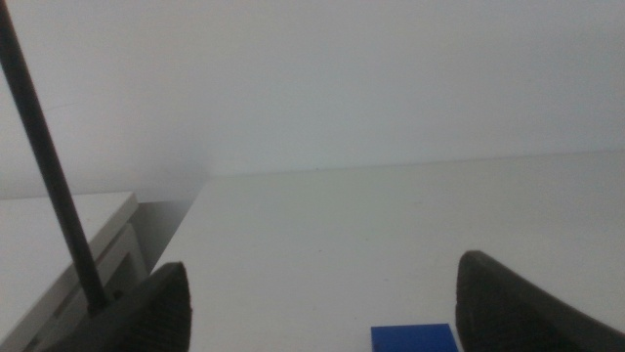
<question>What planar nudge makes the fingers point straight at the dark rod (centimetres)?</question>
<answer>left: 24.5 cm / up: 2.3 cm</answer>
<question>Please report the distance between the lens and the dark rod. Report lengths in centimetres.</question>
<answer>approximately 35.8 cm</answer>
